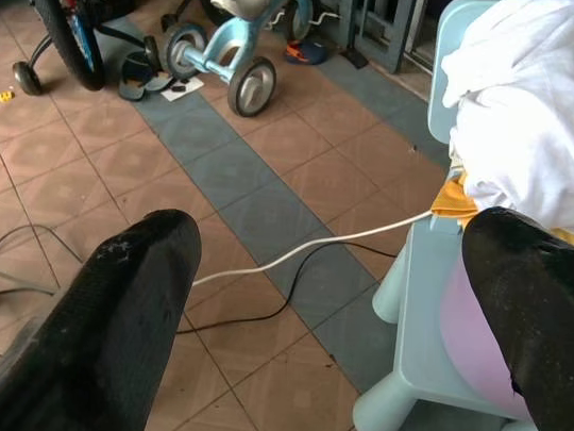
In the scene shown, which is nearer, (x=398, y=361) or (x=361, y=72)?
(x=398, y=361)

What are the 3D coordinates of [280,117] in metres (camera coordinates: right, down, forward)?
(-0.020, -0.285, 1.272)

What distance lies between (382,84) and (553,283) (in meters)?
1.369

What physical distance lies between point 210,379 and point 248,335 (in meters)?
0.111

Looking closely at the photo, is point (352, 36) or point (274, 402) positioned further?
point (352, 36)

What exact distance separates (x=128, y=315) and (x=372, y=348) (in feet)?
2.937

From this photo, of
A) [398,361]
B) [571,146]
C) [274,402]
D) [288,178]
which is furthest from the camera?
[288,178]

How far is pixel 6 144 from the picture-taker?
1.227 m

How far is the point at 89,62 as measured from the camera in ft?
4.242

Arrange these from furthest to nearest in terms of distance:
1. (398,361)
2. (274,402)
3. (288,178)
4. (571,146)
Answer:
(288,178), (274,402), (398,361), (571,146)

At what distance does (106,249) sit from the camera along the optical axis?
0.073 metres

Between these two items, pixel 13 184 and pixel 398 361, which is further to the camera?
pixel 13 184

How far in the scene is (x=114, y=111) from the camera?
129.6cm

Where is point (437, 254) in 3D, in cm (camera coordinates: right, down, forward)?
(22.8, 6.0, 65.2)

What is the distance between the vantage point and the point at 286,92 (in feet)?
4.380

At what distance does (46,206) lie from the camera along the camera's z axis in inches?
43.72

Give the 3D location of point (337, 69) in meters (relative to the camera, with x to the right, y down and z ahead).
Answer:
(0.163, -0.468, 1.389)

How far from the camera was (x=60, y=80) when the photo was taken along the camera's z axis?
1.375 metres

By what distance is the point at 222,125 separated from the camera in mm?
1259

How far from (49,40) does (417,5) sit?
1.101m

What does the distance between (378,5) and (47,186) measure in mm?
1074

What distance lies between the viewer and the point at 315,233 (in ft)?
3.448

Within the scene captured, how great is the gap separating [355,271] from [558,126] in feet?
2.459
